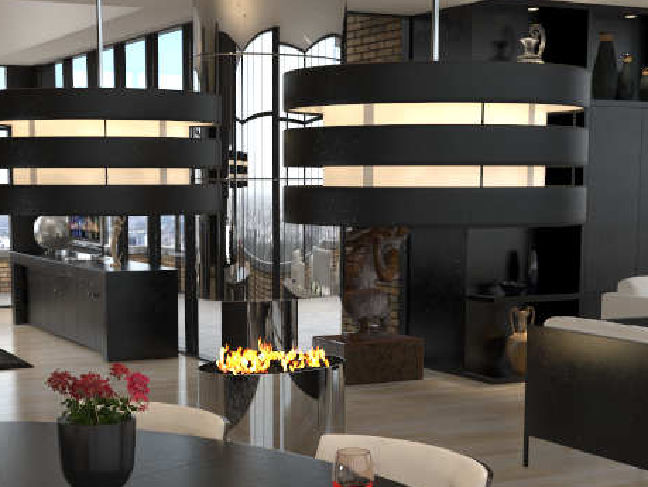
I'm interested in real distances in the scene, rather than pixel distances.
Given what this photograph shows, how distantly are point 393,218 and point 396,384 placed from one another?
23.3 ft

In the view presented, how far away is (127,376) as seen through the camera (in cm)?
289

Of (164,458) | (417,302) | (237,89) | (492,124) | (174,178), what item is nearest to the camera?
(492,124)

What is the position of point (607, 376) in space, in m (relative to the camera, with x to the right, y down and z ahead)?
(1.33, 0.63, 5.86)

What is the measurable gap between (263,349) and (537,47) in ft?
14.1

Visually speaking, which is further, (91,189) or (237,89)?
(237,89)

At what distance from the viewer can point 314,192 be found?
2.09 m

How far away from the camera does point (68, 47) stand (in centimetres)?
1222

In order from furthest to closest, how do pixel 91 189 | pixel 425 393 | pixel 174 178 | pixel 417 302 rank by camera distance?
pixel 417 302 → pixel 425 393 → pixel 174 178 → pixel 91 189

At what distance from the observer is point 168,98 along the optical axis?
103 inches

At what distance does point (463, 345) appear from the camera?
30.6 feet

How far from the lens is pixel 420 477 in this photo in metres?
3.17

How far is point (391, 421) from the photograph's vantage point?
764cm

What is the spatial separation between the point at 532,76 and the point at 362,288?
23.5 ft

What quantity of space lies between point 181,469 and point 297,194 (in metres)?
1.19

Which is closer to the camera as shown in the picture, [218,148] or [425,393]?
[218,148]

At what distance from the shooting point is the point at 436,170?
2.05 meters

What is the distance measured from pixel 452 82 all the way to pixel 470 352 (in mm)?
7487

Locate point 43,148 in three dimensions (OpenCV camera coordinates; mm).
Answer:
(-575, -192, 2560)

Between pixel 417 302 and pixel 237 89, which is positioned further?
pixel 417 302

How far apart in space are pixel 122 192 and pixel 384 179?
712 mm

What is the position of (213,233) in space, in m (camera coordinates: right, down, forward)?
(-0.54, -0.05, 6.09)

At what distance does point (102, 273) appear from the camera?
10.1 metres
